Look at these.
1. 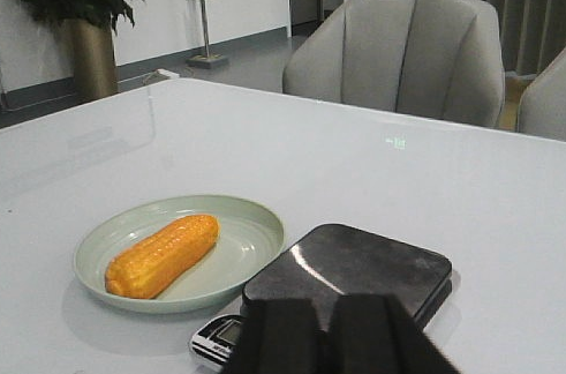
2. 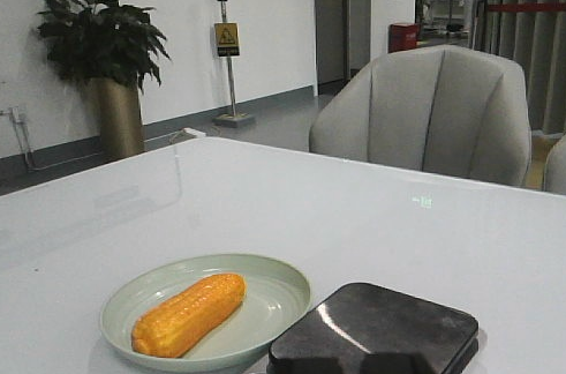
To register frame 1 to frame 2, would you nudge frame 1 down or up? down
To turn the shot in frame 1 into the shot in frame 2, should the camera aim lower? no
